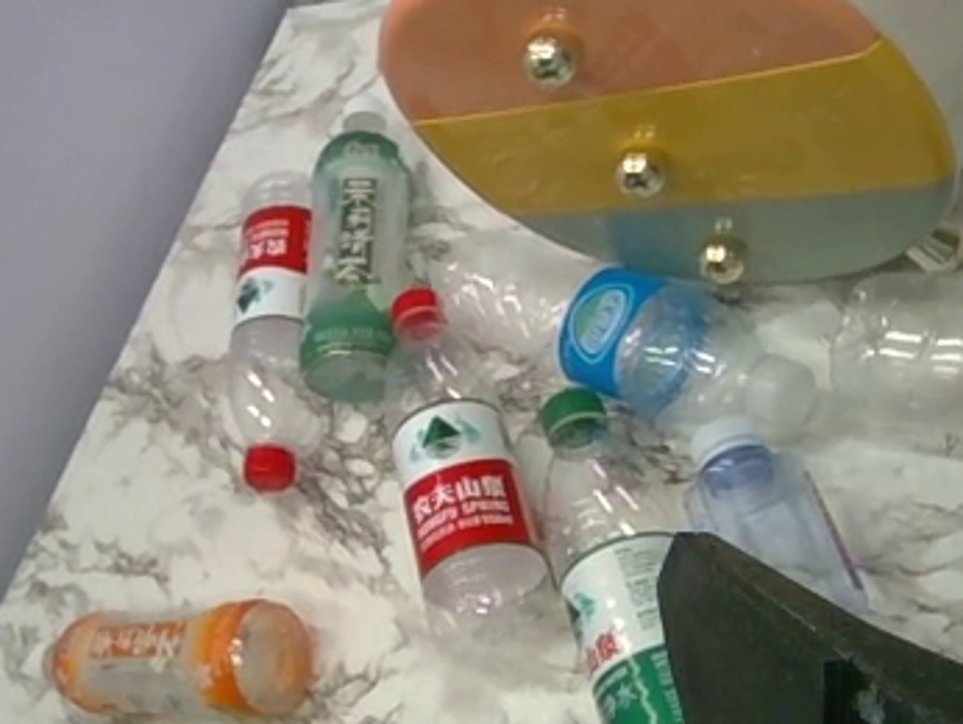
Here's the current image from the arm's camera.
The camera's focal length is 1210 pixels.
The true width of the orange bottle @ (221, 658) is 5.3 centimeters.
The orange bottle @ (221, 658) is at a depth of 65.8 centimeters.
